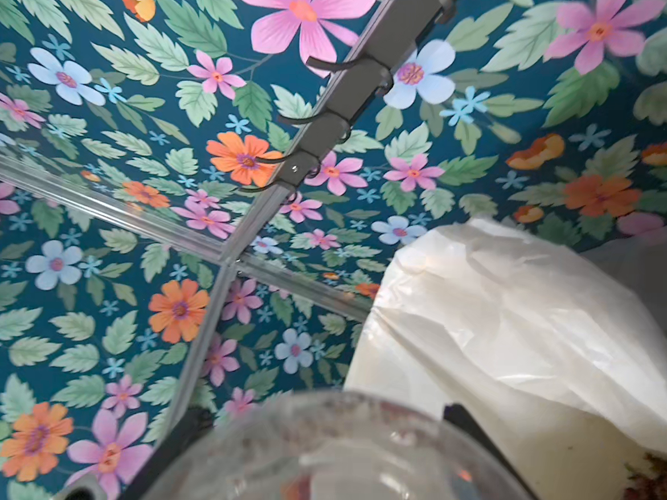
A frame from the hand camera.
How far does point [237, 86] lie from the point of view of this shot? Use m.
0.397 m
How far is point [311, 49] from where the picture was taken? Use m.
0.341 m
What depth does the camera see point [236, 134] at? Use m.
0.470 m
What's the depth to point [270, 344]? Use m.
0.866 m
Given point [301, 80] and point [12, 462], return the one farther from the camera.
Point [12, 462]
Depth estimate for point [474, 120], please. Use m.
0.392 m
Please determine how far apart point [237, 86] and point [236, 134] are. Use m.
0.081 m
